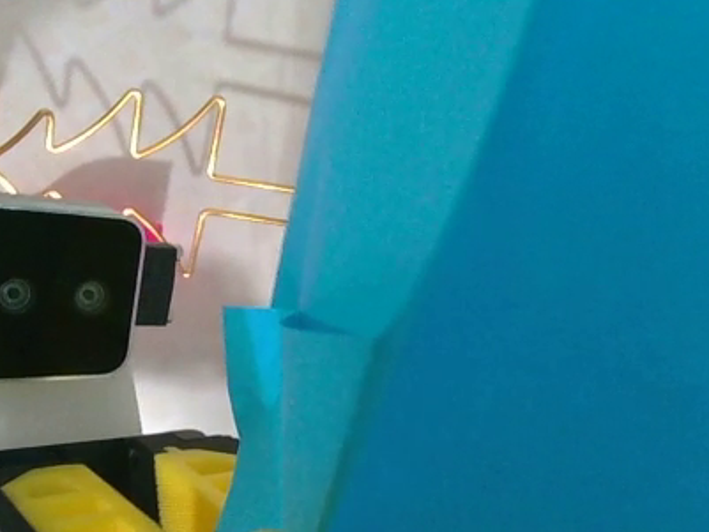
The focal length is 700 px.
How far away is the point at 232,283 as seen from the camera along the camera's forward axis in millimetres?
691

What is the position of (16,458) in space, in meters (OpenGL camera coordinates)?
(-0.077, -0.044, -0.150)

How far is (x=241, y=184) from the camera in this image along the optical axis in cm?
68.3

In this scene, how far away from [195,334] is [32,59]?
29.5cm

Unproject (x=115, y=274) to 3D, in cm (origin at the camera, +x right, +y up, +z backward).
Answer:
(-6.2, -0.2, -17.5)

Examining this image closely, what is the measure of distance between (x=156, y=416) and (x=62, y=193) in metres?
0.239

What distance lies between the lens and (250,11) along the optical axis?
2.169ft

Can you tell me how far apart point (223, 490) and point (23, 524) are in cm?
4.2

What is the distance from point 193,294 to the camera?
0.678 m

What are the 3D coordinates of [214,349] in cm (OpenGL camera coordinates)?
(-14.2, -8.5, -69.5)

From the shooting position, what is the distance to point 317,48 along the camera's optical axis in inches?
27.13

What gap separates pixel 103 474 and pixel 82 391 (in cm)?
2.8

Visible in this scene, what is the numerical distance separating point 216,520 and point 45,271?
0.247ft

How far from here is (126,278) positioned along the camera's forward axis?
6.96 inches

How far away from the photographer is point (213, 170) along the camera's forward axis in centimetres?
67.2

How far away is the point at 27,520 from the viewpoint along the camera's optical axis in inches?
4.50

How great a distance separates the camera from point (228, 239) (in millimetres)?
683
